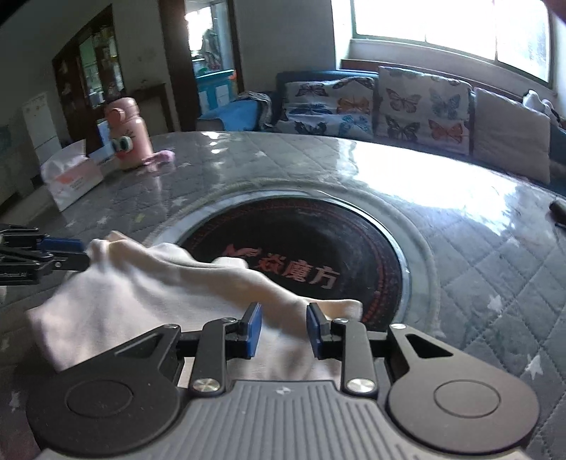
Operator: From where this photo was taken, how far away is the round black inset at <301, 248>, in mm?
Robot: Approximately 239 mm
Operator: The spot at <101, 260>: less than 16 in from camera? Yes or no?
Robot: Yes
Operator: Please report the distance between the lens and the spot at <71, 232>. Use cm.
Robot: Approximately 30.5 cm
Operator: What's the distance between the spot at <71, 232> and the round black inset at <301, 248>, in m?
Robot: Approximately 0.346 m
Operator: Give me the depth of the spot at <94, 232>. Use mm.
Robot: Approximately 295 mm
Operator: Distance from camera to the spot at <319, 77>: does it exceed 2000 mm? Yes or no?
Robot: No
